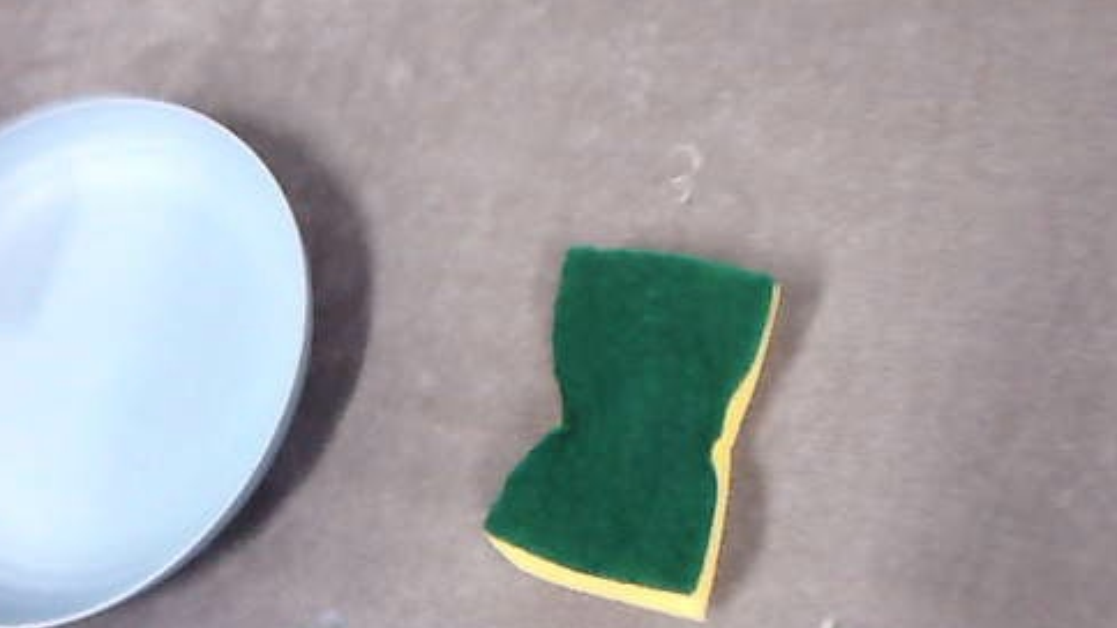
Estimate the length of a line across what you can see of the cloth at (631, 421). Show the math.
True span ≈ 10.4 cm
Endpoints: (589, 592), (674, 253)
Span in the image = √((674 − 589)² + (592 − 253)²) = 349 px
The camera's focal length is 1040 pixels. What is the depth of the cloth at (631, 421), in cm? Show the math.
Distance from the camera = focal length × true span ÷ span in the image = 1040 × 10.4 ÷ 349 = 31.0 cm
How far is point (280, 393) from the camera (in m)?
0.357
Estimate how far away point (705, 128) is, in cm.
36.2
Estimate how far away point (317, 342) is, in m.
0.382
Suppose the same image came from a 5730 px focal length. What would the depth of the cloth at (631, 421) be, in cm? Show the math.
Distance from the camera = focal length × true span ÷ span in the image = 5730 × 10.4 ÷ 349 = 170.8 cm
